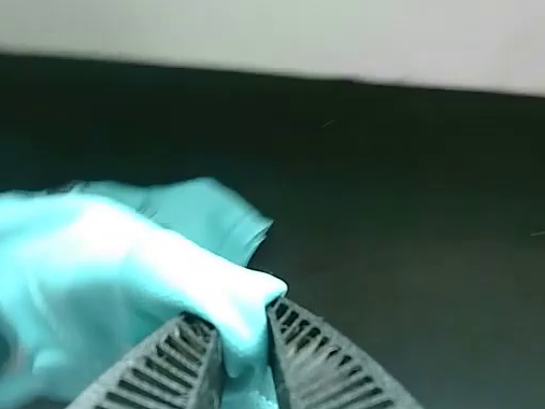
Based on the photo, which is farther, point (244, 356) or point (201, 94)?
point (201, 94)

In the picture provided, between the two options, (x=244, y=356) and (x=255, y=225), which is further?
(x=255, y=225)

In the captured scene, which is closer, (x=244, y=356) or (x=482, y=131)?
(x=244, y=356)

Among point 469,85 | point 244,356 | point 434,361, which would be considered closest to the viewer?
point 244,356

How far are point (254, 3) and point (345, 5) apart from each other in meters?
0.076

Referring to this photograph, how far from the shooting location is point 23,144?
1.292 feet

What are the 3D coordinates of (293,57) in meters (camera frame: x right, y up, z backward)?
(0.020, 0.134, -0.450)

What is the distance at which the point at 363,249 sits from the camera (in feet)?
1.189

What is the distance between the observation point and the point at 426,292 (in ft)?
1.147

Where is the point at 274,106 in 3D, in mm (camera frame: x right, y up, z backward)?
(2, 83, -413)

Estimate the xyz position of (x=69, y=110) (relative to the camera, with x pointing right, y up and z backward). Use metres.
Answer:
(-0.167, 0.077, -0.408)

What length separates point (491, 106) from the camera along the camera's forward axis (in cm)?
41.8

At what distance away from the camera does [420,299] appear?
347mm

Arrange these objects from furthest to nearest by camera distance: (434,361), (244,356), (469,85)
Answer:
(469,85)
(434,361)
(244,356)

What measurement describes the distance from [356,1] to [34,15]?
27.6 cm

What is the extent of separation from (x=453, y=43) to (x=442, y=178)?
12.6cm

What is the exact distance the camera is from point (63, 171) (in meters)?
0.385

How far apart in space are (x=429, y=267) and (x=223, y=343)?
27.4 cm

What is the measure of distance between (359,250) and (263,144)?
116 mm

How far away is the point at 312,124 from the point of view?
407mm

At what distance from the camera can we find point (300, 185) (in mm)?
382

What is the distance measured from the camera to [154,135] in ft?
1.312

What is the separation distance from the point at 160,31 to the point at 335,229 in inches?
9.42
